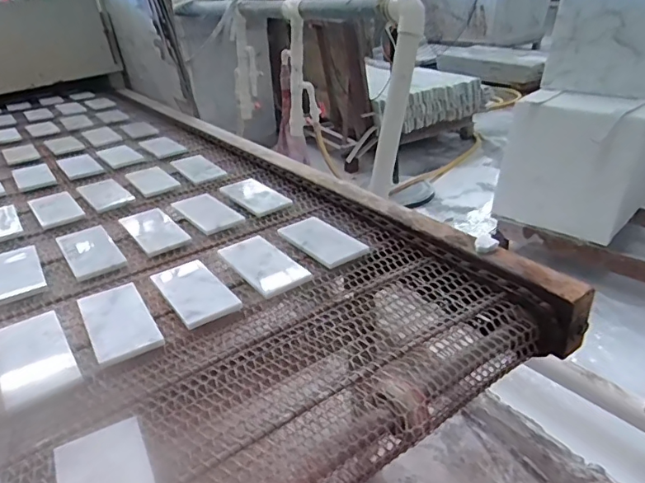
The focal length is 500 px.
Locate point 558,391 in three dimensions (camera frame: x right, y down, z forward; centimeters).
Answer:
(64.4, 40.8, 135.6)

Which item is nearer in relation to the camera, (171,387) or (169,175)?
(171,387)

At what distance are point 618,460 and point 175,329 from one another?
1218mm

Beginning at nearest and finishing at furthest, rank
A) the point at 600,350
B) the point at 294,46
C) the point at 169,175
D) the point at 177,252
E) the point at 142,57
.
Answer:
the point at 177,252
the point at 169,175
the point at 600,350
the point at 142,57
the point at 294,46

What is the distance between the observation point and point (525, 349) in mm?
621

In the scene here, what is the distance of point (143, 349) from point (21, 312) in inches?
7.93

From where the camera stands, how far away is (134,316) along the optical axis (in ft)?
2.092

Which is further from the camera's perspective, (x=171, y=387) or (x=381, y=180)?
(x=381, y=180)

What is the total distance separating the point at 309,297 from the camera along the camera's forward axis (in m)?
0.669

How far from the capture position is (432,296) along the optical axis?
670 mm

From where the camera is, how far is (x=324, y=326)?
61.8 cm

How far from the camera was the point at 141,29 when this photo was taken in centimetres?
157.5

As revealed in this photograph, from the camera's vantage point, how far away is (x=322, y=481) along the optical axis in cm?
46.4

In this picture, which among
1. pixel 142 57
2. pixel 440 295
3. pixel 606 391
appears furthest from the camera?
pixel 142 57

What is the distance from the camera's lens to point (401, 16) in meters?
1.559

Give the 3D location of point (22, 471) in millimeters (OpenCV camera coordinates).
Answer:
(-274, 210, 455)

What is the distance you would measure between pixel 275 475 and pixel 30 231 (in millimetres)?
659

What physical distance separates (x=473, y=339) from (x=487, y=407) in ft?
2.674

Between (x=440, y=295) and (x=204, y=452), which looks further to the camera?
(x=440, y=295)

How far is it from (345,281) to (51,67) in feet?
5.200

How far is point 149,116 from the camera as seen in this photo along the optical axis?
146.6 centimetres

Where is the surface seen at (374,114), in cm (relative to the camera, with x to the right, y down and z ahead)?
(27.5, -67.0, 261.7)

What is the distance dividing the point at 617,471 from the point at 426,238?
96.9 centimetres
